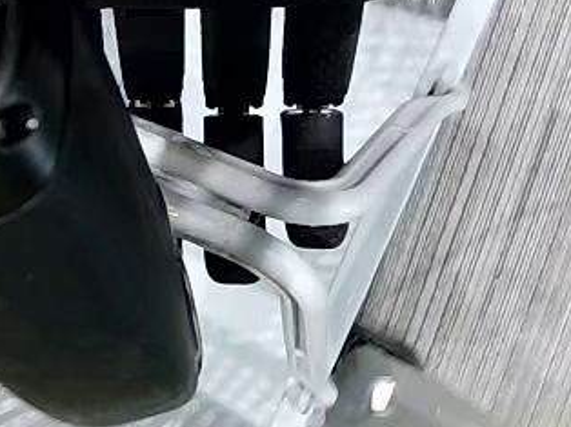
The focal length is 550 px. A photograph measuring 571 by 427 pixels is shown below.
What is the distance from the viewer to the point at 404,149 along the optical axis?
133mm

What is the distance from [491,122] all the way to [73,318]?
2.006 feet

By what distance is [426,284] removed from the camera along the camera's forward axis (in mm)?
623

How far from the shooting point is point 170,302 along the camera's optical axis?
0.259ft

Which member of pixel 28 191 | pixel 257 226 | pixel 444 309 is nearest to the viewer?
pixel 28 191

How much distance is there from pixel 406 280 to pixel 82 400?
56.6cm

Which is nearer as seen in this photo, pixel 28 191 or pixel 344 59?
pixel 28 191

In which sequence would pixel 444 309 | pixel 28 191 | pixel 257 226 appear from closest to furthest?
1. pixel 28 191
2. pixel 257 226
3. pixel 444 309

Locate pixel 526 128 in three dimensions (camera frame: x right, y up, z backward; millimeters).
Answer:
(245, 91, -617)

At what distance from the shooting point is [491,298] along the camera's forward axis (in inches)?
24.34

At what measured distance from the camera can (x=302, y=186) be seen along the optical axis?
0.345ft

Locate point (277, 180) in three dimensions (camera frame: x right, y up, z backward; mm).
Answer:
(-2, 6, -102)

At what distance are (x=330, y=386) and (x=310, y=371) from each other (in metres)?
0.017

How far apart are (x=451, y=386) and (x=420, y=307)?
0.084 meters

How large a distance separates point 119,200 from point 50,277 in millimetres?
12

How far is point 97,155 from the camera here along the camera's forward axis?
5.8 cm

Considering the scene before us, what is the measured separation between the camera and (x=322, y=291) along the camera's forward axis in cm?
11.7

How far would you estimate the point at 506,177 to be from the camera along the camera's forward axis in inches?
24.32

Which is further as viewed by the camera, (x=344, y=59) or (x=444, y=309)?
(x=444, y=309)

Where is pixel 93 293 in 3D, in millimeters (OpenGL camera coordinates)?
(-24, -10, -66)

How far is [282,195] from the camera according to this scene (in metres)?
0.101

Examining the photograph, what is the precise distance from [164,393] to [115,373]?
14 millimetres

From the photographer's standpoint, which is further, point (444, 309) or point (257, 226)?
point (444, 309)
